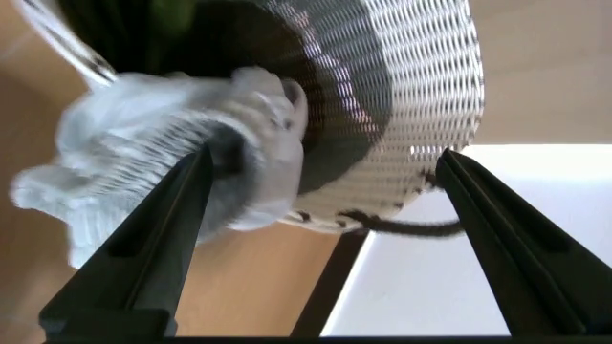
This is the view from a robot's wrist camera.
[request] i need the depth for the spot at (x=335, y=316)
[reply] approximately 81.9 centimeters
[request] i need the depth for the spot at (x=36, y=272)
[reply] approximately 50.9 centimeters
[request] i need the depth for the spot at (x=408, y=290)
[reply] approximately 74.8 centimeters
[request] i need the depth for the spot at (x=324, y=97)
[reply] approximately 65.4 centimeters
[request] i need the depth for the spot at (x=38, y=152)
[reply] approximately 50.1 centimeters
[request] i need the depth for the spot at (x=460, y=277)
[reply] approximately 69.1 centimeters
